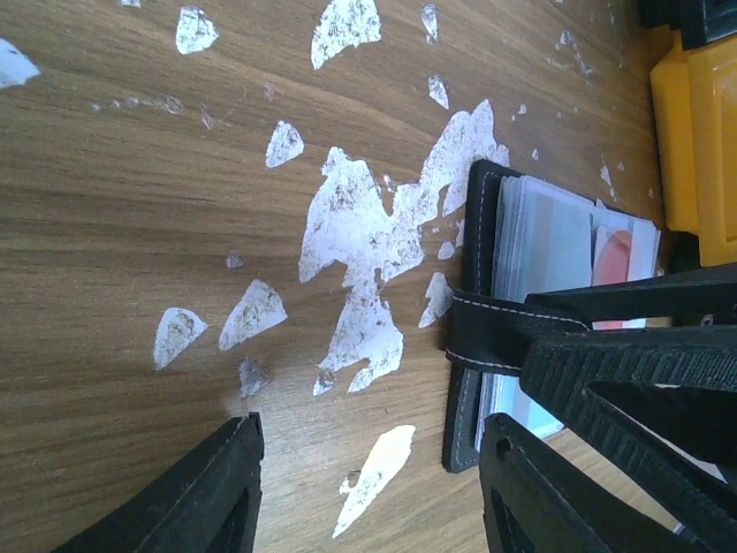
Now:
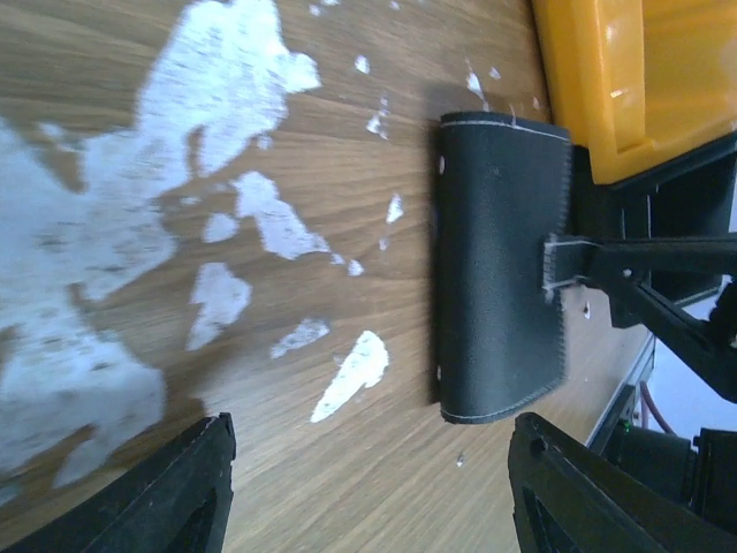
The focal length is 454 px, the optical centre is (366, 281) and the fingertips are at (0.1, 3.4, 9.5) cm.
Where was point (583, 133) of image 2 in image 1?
[693, 221]
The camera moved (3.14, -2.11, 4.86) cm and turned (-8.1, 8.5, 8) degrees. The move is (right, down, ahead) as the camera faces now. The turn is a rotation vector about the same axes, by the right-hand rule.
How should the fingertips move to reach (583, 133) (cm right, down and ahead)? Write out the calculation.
Same point in image 1: (693, 221)
Lens distortion: small, but the point shifts too little to triangulate reliably
Depth: about 22.2 cm
Right of the camera = (x - centre x) * depth / focal length = (583 - 366) * 22.2 / 454 = 10.6 cm
Down from the camera = (y - centre y) * depth / focal length = (133 - 281) * 22.2 / 454 = -7.2 cm
From the fingertips = (right, down, depth) - fingertips = (10.6, -7.2, 22.2) - (0.1, 3.4, 9.5) = (10.5, -10.6, 12.7) cm
If I closed now, would that point be between the fingertips? no
